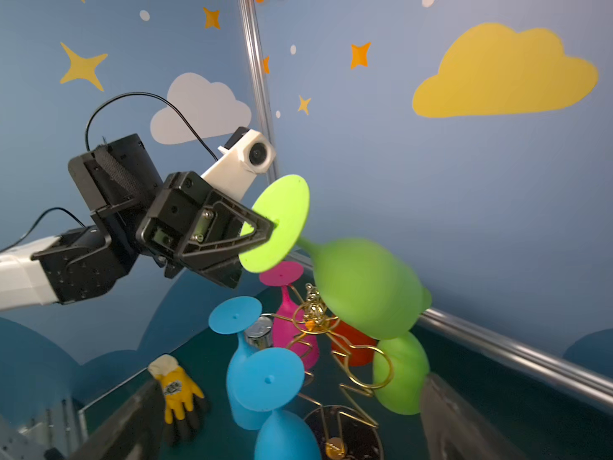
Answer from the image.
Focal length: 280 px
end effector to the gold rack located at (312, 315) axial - 0.231 m
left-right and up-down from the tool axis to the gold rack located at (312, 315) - right: 0.040 m / down: 0.181 m
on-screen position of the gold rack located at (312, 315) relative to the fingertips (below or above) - above
